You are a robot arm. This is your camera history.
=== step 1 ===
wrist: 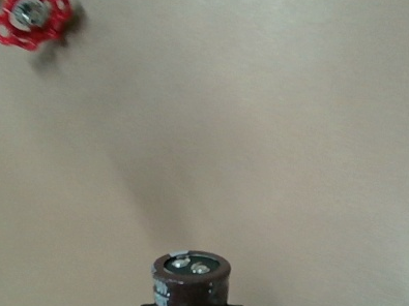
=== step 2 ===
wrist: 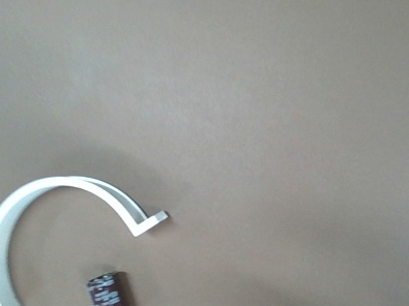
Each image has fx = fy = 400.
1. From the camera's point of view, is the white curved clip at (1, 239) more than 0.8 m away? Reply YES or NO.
NO
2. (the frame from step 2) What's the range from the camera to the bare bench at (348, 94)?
0.330 m
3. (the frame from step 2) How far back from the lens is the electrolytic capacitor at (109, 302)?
0.338 m
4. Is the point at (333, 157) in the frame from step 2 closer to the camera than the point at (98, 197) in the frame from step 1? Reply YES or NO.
NO
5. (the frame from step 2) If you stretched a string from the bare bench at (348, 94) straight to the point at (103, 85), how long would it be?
0.213 m
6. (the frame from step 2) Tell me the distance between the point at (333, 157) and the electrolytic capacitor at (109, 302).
0.227 m
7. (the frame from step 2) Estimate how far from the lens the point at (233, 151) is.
0.347 m
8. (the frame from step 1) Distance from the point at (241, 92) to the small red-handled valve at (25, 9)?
0.133 m
